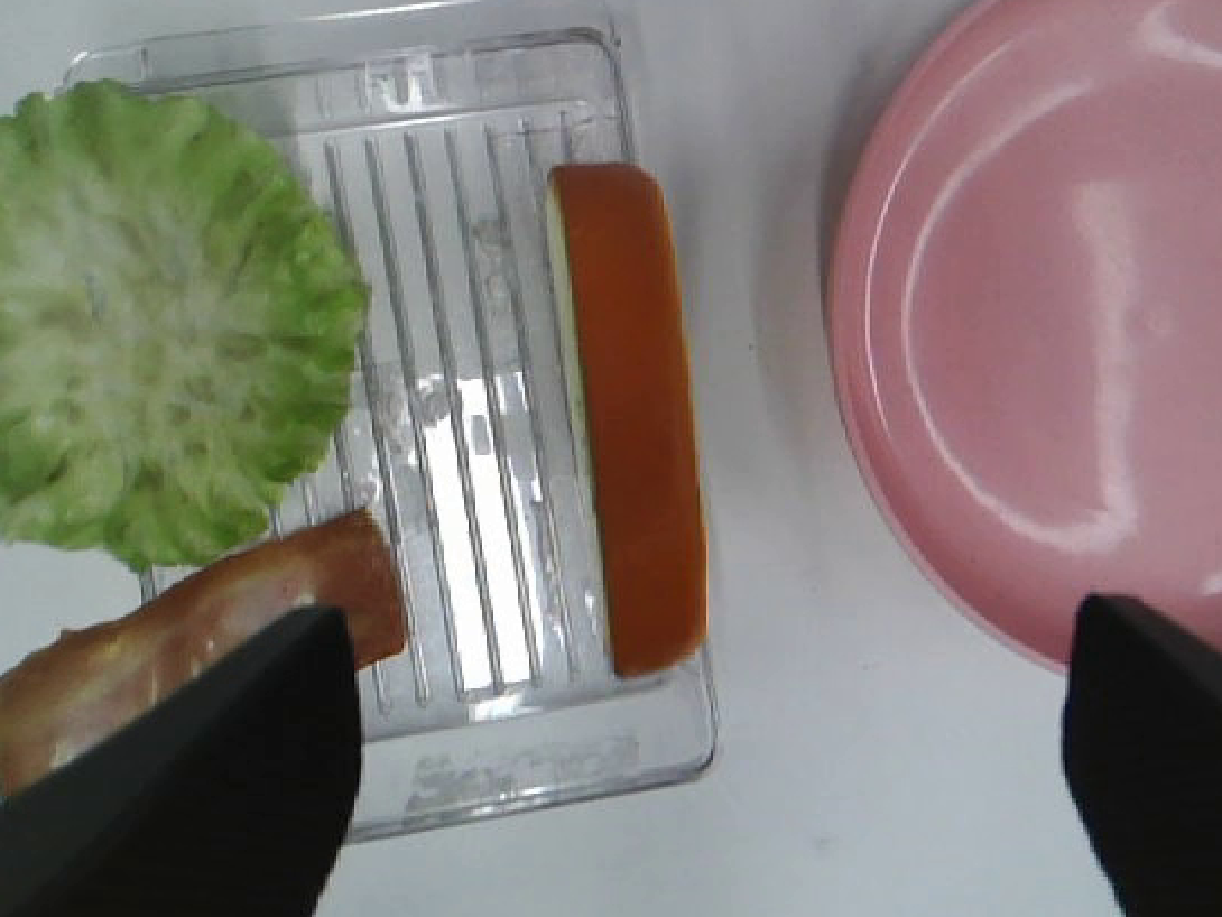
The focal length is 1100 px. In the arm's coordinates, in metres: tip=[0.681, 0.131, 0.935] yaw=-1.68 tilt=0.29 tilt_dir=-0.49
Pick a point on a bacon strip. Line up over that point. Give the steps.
Bacon strip: at (97, 678)
Going straight down, the gripper lands at: (657, 535)
Gap right in the image ≈ -0.116 m
Gap up in the image ≈ -0.046 m
Image right, in the arm's axes = (cos(yaw), sin(yaw)) = (cos(-1.68), sin(-1.68)) = (-0.109, -0.994)
Image up, in the arm's axes = (-sin(yaw), cos(yaw)) = (0.994, -0.109)
Move = gap right * image right + gap up * image up = -0.116 * (-0.109, -0.994) + (-0.046) * (0.994, -0.109) = (-0.033, 0.120) m
Target = tip + move = (0.681, 0.131) + (-0.033, 0.120) = (0.648, 0.251) m
Distance to move = sqrt((-0.033)^2 + 0.120^2) = 0.124 m
Lined up before the move (within 0.02 m)? 0.124 >= 0.02, so no
